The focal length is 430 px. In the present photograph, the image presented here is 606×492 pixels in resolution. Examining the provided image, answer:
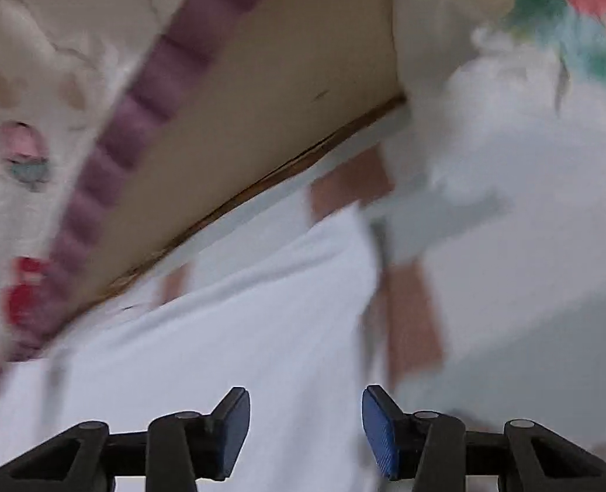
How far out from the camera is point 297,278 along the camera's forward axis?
313 mm

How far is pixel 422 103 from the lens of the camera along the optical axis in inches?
13.39

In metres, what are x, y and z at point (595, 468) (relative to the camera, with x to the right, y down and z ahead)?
(0.054, 0.039, 0.058)

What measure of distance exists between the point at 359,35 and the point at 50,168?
0.324 meters

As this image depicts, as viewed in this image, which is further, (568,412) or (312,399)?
(312,399)

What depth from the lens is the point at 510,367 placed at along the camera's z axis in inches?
6.92

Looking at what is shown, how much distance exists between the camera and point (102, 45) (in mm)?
307

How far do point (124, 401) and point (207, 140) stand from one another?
0.251m

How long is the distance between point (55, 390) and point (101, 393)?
14.2 cm

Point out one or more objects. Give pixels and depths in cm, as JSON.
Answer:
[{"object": "cloth", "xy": [252, 337], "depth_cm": 30.4}]

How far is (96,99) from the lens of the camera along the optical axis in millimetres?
340

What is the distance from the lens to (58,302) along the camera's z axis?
1.694ft

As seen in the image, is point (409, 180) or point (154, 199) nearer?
point (409, 180)

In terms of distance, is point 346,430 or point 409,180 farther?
point 409,180

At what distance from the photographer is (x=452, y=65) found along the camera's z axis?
1.043 feet

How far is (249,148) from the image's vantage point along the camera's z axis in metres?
0.391

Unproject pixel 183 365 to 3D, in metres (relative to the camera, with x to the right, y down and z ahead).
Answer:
(-0.099, 0.097, 0.336)
